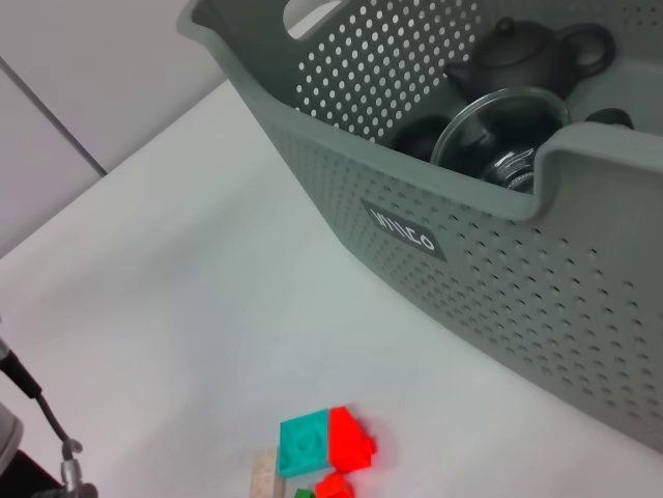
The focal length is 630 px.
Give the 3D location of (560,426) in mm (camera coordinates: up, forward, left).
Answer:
(-83, 301, -106)

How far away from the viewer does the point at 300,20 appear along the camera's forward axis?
0.792 m

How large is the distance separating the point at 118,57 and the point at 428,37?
0.400 meters

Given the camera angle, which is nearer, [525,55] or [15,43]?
[525,55]

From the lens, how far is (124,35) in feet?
2.305

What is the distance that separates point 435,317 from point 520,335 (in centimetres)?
9.0

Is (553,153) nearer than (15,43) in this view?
Yes

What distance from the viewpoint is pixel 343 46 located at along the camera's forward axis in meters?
0.429

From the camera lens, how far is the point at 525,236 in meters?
0.210

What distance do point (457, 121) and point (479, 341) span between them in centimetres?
11.8

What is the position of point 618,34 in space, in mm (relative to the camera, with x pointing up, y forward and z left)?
(150, 439, -195)

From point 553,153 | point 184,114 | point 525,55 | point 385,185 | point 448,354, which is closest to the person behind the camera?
point 553,153

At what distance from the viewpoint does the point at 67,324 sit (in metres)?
0.559

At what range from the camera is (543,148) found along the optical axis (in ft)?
0.513

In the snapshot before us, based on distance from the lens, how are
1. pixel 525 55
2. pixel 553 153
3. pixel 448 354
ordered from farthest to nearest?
pixel 525 55
pixel 448 354
pixel 553 153

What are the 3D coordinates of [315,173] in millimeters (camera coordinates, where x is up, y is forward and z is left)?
(43, 345, 12)

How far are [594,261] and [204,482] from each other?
276 millimetres

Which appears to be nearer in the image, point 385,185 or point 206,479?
point 385,185

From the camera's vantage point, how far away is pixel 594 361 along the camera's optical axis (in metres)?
0.242

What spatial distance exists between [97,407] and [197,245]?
0.509 feet

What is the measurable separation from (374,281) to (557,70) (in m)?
0.193

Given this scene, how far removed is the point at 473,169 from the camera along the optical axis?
356 millimetres

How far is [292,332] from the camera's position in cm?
42.4
